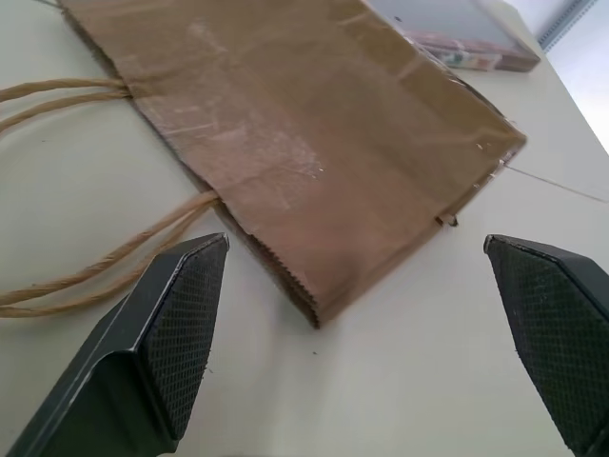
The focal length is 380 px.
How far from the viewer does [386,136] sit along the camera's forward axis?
17.8cm

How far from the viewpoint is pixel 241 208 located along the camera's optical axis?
0.15 m

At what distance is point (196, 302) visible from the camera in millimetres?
78

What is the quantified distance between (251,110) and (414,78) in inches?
3.27

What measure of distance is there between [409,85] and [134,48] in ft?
0.45

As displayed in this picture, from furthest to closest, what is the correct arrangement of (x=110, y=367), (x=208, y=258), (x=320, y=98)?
(x=320, y=98) > (x=208, y=258) > (x=110, y=367)

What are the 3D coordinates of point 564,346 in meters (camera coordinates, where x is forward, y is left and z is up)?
(0.070, -0.050, -0.022)

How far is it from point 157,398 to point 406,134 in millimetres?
157

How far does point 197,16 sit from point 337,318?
6.86 inches

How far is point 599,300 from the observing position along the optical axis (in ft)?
0.21

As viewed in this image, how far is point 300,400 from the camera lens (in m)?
0.13

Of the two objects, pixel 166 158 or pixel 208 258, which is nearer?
pixel 208 258

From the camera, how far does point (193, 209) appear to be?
148mm

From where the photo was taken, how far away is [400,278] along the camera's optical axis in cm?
17.1

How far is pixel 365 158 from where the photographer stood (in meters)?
0.17

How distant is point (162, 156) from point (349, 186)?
0.270 ft

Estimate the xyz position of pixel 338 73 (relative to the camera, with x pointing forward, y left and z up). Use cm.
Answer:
(19.1, -2.0, 7.9)

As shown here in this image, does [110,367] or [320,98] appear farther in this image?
[320,98]

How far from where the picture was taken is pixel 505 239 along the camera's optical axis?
94 mm

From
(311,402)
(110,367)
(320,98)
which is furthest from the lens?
(320,98)

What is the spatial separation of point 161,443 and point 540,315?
0.08 m

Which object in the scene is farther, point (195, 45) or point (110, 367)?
point (195, 45)

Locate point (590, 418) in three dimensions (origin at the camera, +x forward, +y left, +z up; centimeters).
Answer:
(6.4, -5.0, -3.3)
